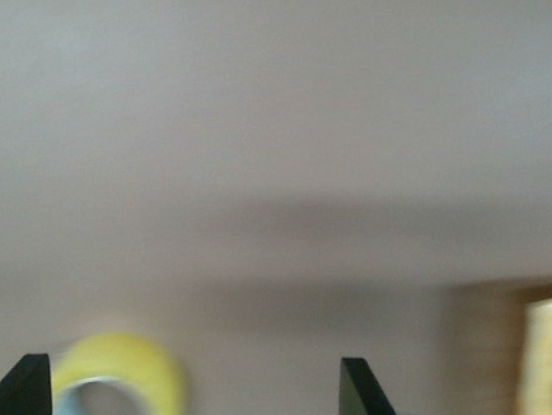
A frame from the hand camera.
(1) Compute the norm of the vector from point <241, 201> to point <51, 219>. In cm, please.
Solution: 15.4 cm
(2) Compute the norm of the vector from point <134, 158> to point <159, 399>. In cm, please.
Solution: 19.1 cm
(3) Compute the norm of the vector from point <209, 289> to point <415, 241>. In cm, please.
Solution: 17.2 cm
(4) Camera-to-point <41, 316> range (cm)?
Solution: 39.4 cm
